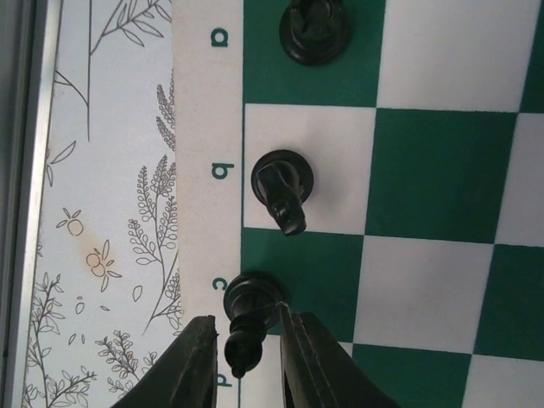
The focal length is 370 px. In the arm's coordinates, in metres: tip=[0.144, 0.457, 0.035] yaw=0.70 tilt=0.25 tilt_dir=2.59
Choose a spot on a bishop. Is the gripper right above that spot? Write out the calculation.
Bishop: pixel (254, 317)
Spot straight below the gripper: (256, 335)
Offset right in the picture ≈ -0.001 m
Offset up in the picture ≈ 0.000 m
Picture right, in the arm's axes = (cos(yaw), sin(yaw)) = (cos(0.70), sin(0.70)) = (0.765, 0.644)
Picture up, in the arm's axes = (-sin(yaw), cos(yaw)) = (-0.644, 0.765)
Move = offset right × picture right + offset up × picture up = -0.001 × (0.765, 0.644) + 0.000 × (-0.644, 0.765) = (-0.001, -0.001) m
New position = tip + move = (0.144, 0.457) + (-0.001, -0.001) = (0.143, 0.456) m
Distance to move = √((-0.001)² + (-0.001)²) = 0.001 m
Lined up (within 0.02 m)? 0.001 < 0.02, so yes
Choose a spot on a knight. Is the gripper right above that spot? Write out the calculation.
Knight: pixel (282, 186)
Spot straight below the gripper: (256, 335)
Offset right in the picture ≈ 0.007 m
Offset up in the picture ≈ 0.039 m
Picture right, in the arm's axes = (cos(yaw), sin(yaw)) = (cos(0.70), sin(0.70)) = (0.765, 0.644)
Picture up, in the arm's axes = (-sin(yaw), cos(yaw)) = (-0.644, 0.765)
Move = offset right × picture right + offset up × picture up = 0.007 × (0.765, 0.644) + 0.039 × (-0.644, 0.765) = (-0.020, 0.034) m
New position = tip + move = (0.144, 0.457) + (-0.020, 0.034) = (0.124, 0.491) m
Distance to move = √((-0.020)² + 0.034²) = 0.039 m
Lined up (within 0.02 m)? 0.039 ≥ 0.02, so no
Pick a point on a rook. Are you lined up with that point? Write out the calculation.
Rook: pixel (315, 27)
Spot straight below the gripper: (256, 335)
Offset right in the picture ≈ 0.014 m
Offset up in the picture ≈ 0.073 m
Picture right, in the arm's axes = (cos(yaw), sin(yaw)) = (cos(0.70), sin(0.70)) = (0.765, 0.644)
Picture up, in the arm's axes = (-sin(yaw), cos(yaw)) = (-0.644, 0.765)
Move = offset right × picture right + offset up × picture up = 0.014 × (0.765, 0.644) + 0.073 × (-0.644, 0.765) = (-0.036, 0.065) m
New position = tip + move = (0.144, 0.457) + (-0.036, 0.065) = (0.108, 0.522) m
Distance to move = √((-0.036)² + 0.065²) = 0.074 m
Lined up (within 0.02 m)? 0.074 ≥ 0.02, so no
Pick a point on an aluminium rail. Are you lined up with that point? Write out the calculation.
Aluminium rail: pixel (11, 166)
Spot straight below the gripper: (256, 335)
Offset right in the picture ≈ -0.086 m
Offset up in the picture ≈ 0.041 m
Picture right, in the arm's axes = (cos(yaw), sin(yaw)) = (cos(0.70), sin(0.70)) = (0.765, 0.644)
Picture up, in the arm's axes = (-sin(yaw), cos(yaw)) = (-0.644, 0.765)
Move = offset right × picture right + offset up × picture up = -0.086 × (0.765, 0.644) + 0.041 × (-0.644, 0.765) = (-0.092, -0.024) m
New position = tip + move = (0.144, 0.457) + (-0.092, -0.024) = (0.052, 0.433) m
Distance to move = √((-0.092)² + (-0.024)²) = 0.095 m
Lined up (within 0.02 m)? 0.095 ≥ 0.02, so no
